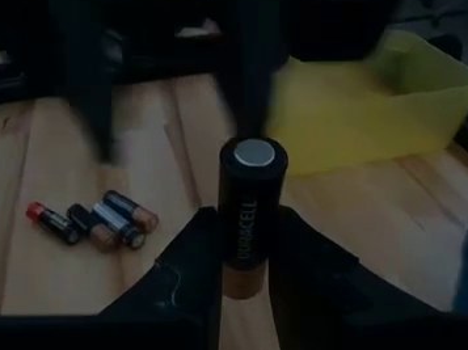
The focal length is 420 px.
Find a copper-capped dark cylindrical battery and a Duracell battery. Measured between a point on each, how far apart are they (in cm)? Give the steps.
Copper-capped dark cylindrical battery: pixel (88, 223), depth ~ 30.6 cm
Duracell battery: pixel (252, 157), depth ~ 8.7 cm
Offset in the image plane ~ 10.3 cm
Depth offset = 30.6 - 8.7 = 21.9 cm
Distance = sqrt(offset in the image plane**2 + depth offset**2) = sqrt(10.3**2 + 21.9**2) = 24.2 cm
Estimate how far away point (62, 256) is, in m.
0.298
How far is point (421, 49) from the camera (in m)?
0.398
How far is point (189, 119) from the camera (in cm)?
43.0
